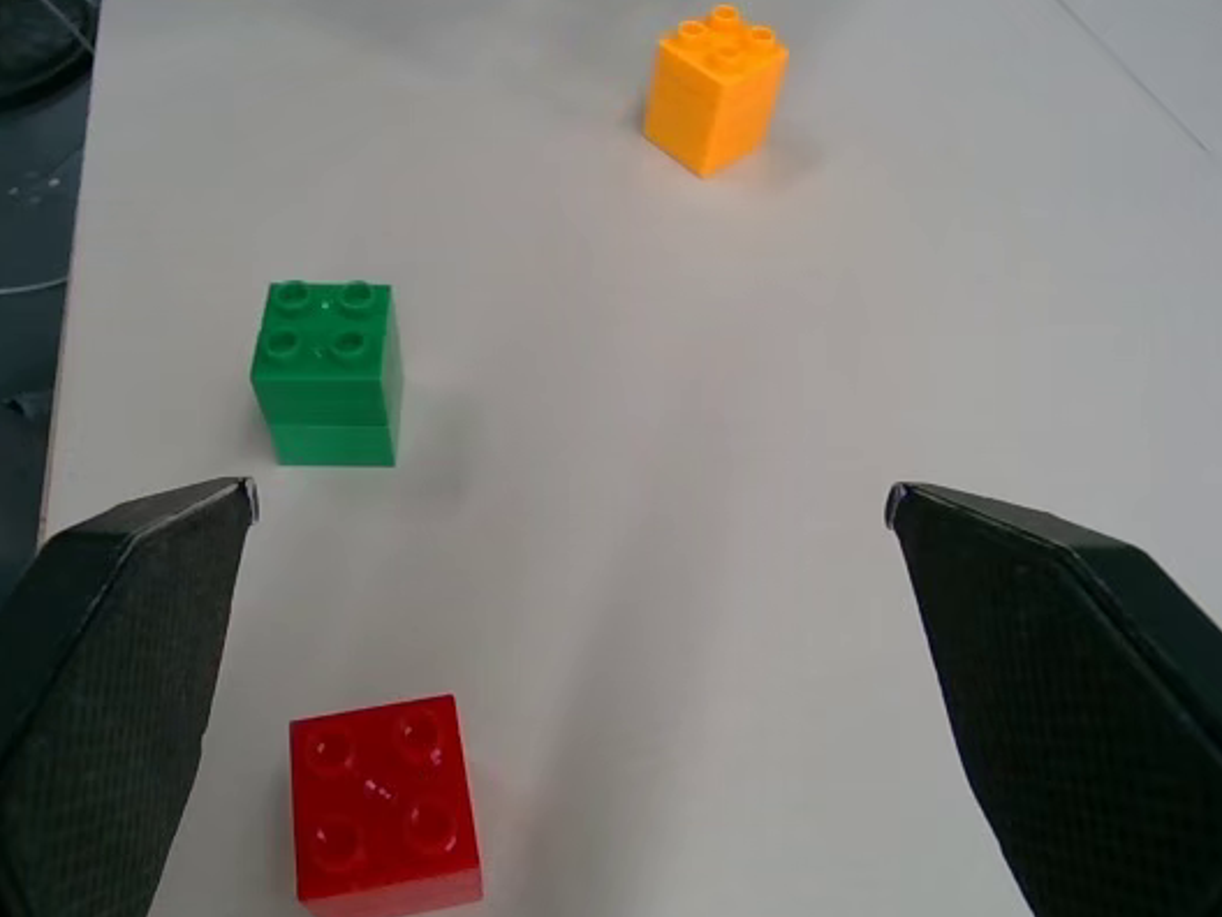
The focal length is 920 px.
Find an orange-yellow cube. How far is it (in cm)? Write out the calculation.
Pixel: (718, 70)
Endpoints: (690, 167), (735, 9)
Size in the image = √((735 − 690)² + (167 − 9)²) = 164 px
Actual size ≈ 5.1 cm
Distance from the camera = focal length × actual size / size in the image = 920 × 5.1 / 164 = 28.6 cm
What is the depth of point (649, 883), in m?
0.181
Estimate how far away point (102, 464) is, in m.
0.238
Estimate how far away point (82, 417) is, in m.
0.246
